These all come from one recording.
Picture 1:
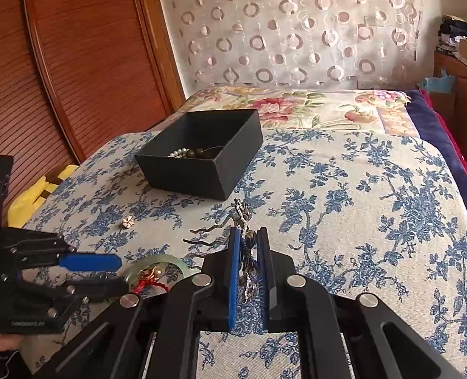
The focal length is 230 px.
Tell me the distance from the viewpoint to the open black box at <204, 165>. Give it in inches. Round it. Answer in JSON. {"answer_in": 9}
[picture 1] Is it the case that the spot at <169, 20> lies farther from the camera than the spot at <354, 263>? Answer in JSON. {"answer": true}
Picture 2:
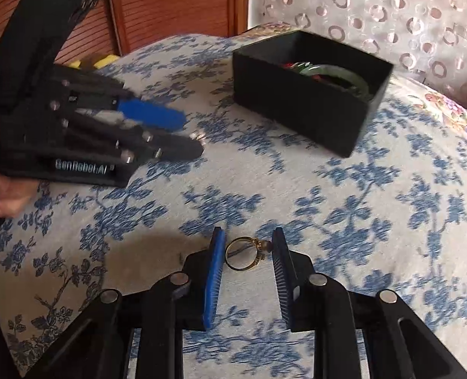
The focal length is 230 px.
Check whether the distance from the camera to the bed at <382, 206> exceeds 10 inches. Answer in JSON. {"answer": false}
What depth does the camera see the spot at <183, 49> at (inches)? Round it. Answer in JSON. {"answer_in": 13}
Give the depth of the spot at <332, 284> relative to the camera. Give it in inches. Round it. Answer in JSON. {"answer_in": 3}
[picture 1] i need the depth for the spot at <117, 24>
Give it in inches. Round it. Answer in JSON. {"answer_in": 36}
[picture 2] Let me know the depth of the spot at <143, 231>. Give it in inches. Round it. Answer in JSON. {"answer_in": 6}
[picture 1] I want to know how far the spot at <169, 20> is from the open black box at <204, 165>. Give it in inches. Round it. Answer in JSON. {"answer_in": 94}
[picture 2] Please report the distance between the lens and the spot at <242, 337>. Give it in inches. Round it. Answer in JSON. {"answer_in": 4}
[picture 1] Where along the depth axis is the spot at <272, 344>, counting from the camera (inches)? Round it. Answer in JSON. {"answer_in": 5}
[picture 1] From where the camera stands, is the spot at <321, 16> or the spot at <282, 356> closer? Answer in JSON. {"answer": "spot at <282, 356>"}
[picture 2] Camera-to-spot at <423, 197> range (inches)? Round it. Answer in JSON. {"answer_in": 6}
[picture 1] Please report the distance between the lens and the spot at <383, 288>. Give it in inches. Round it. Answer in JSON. {"answer_in": 6}
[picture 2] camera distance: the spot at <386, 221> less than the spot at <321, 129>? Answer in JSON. {"answer": true}
